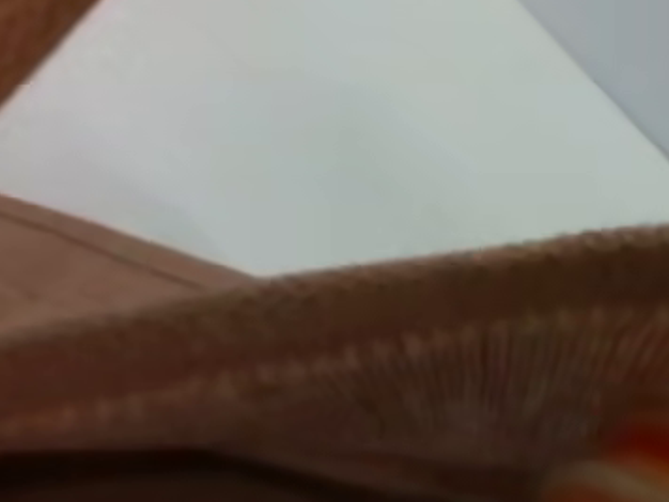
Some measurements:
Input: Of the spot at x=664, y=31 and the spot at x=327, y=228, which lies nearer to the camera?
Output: the spot at x=327, y=228
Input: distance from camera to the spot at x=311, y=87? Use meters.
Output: 0.484 meters
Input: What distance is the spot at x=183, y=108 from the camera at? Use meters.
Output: 0.454 meters
